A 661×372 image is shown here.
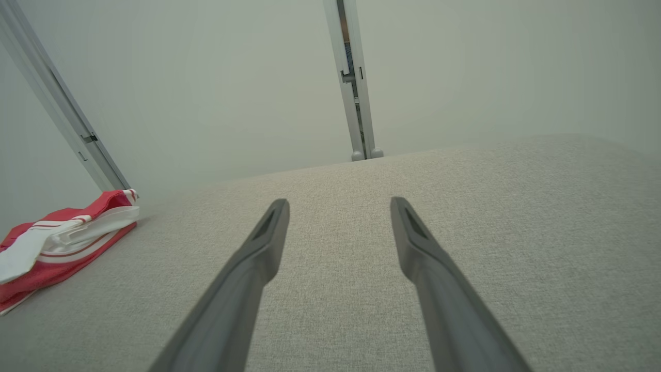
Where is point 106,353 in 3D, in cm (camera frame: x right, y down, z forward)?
(-22.8, 17.1, 24.6)

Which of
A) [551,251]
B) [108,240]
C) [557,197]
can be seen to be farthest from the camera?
[108,240]

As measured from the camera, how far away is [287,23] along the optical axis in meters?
0.73

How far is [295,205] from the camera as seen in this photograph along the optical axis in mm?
388

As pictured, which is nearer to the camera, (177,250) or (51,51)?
(177,250)

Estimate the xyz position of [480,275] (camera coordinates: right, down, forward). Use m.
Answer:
(0.136, 0.081, 0.228)

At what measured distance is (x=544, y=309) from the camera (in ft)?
0.63

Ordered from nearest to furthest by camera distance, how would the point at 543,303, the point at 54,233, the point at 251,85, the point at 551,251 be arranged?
the point at 543,303
the point at 551,251
the point at 54,233
the point at 251,85

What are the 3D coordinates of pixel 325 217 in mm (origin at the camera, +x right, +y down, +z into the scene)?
(-6, 43, 344)

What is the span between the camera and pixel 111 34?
789 millimetres

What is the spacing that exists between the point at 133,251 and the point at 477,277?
465 mm

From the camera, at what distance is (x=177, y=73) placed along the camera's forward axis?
82.6cm

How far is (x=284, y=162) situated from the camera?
93.6 centimetres

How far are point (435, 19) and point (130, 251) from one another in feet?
2.81

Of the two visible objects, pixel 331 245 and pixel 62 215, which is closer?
pixel 331 245

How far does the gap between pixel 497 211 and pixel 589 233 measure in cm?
8.2

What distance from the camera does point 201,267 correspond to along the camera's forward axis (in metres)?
0.32

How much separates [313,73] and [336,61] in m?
0.08

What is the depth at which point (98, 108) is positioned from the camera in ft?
2.99

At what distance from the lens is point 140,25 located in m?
0.77

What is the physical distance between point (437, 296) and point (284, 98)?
0.84 m

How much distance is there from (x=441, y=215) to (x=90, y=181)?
3.861 ft

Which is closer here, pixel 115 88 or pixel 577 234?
pixel 577 234
